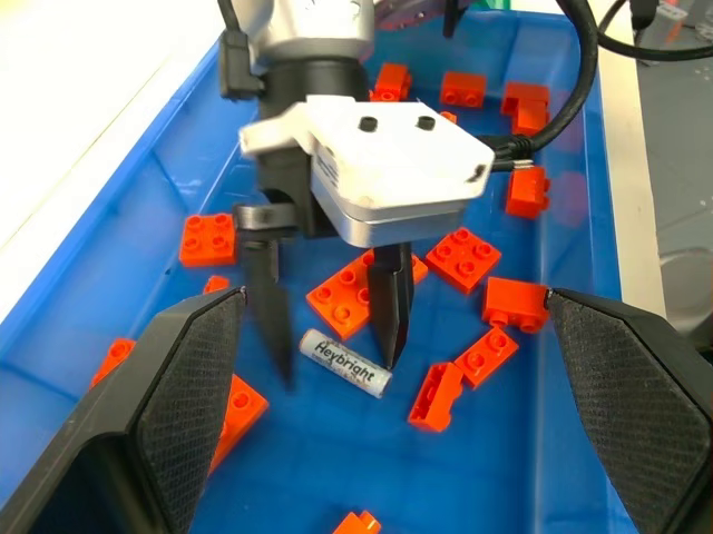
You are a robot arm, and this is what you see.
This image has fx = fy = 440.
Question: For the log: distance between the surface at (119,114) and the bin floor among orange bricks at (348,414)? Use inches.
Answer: ~11.4 in

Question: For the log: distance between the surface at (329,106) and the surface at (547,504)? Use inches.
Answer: ~6.6 in

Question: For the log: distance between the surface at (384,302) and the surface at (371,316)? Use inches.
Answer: ~0.7 in

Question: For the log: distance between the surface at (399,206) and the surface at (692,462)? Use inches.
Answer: ~3.0 in

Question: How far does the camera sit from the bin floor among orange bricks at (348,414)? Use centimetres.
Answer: I'd estimate 20.3 cm.

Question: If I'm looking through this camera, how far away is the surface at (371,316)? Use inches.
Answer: Looks like 8.5 in.

